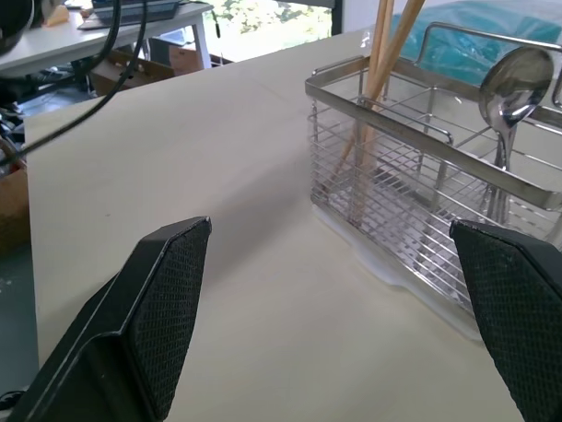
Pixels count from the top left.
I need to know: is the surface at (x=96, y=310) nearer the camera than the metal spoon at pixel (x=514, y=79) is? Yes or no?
yes
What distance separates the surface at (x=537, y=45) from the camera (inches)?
8.7in
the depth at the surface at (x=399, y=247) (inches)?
12.0in
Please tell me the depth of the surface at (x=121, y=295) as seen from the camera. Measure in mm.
63mm
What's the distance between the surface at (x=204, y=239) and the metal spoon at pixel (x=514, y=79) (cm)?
22.3cm
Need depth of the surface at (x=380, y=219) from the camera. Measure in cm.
31.0cm
